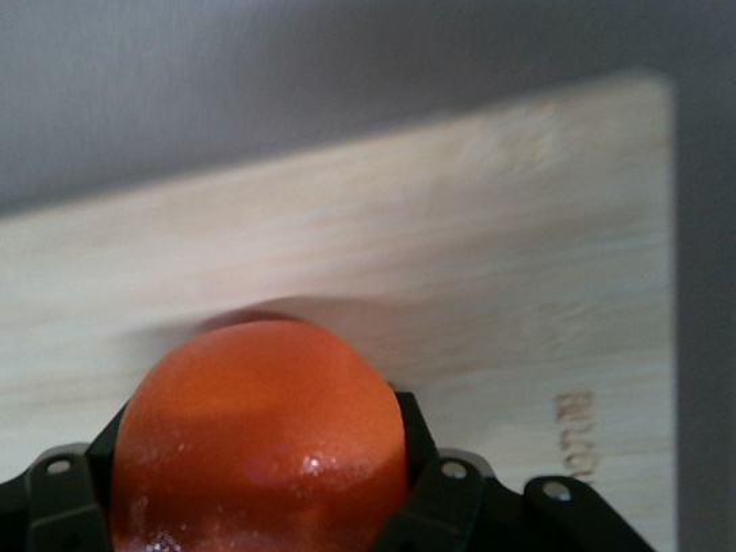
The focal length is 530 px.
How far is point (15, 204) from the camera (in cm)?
16.5
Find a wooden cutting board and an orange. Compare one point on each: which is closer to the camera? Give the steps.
Wooden cutting board: pixel (487, 248), depth ~ 13.8 cm
Orange: pixel (263, 440), depth ~ 10.5 cm
Comparison: 10.5 < 13.8
Answer: orange
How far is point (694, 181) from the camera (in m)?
0.138
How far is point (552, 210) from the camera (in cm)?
13.2
